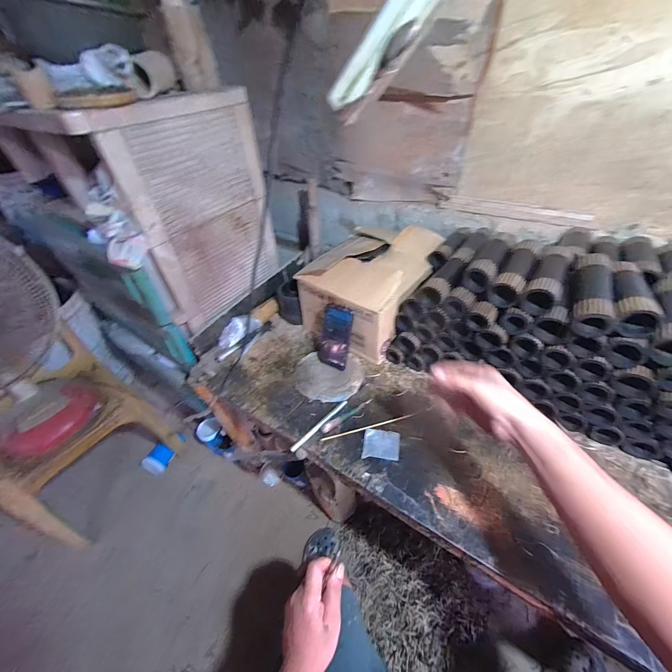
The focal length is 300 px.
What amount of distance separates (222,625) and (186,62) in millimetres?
1379

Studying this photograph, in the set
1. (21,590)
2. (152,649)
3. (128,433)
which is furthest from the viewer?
(128,433)

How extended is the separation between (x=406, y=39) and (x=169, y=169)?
61.7cm

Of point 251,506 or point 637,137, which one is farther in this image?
point 251,506

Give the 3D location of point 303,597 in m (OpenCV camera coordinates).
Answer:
(-0.044, 0.357, 0.411)

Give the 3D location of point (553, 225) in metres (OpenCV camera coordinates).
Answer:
(0.560, -0.284, 0.777)

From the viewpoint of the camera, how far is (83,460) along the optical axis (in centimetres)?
119.7

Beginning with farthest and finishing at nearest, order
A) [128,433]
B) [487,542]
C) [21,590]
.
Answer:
[128,433] → [21,590] → [487,542]

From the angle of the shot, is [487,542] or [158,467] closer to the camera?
[487,542]

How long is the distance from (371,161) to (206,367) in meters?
0.760

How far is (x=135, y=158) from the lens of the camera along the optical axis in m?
0.558

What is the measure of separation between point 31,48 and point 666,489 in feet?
4.536

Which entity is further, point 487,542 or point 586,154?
point 586,154

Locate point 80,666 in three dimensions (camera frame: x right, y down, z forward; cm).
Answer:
(-68.4, 88.4, 80.7)

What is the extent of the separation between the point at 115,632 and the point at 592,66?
1775mm

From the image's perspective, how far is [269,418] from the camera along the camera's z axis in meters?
0.687

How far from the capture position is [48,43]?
1.789ft

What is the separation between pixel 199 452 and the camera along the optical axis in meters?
1.230

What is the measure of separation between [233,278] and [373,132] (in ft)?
1.836

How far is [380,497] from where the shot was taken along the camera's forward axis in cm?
56.1

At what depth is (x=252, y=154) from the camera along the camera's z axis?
78.7cm

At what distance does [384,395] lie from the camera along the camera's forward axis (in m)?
0.723

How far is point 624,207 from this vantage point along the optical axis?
0.689 meters
